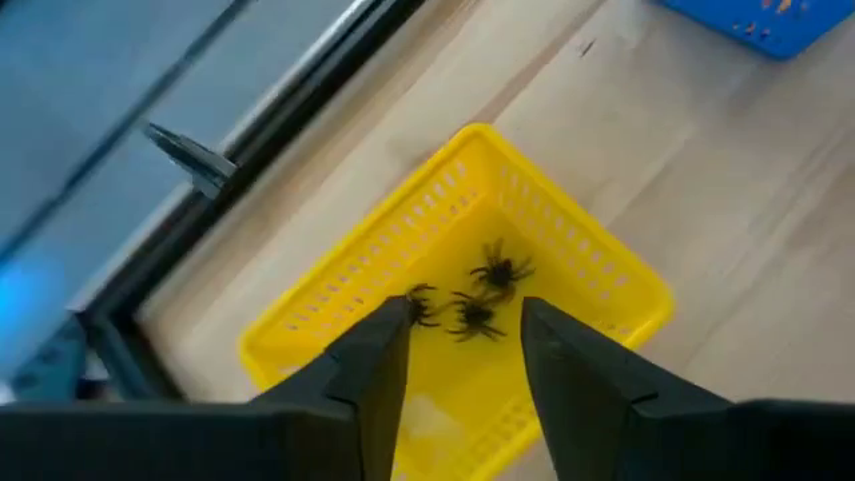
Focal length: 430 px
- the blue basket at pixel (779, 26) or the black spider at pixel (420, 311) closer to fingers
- the black spider
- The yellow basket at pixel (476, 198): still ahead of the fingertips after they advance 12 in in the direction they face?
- no
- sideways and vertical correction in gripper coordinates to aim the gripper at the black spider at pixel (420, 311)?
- 0.6 in left, then 2.3 in down
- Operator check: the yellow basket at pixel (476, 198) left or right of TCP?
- right
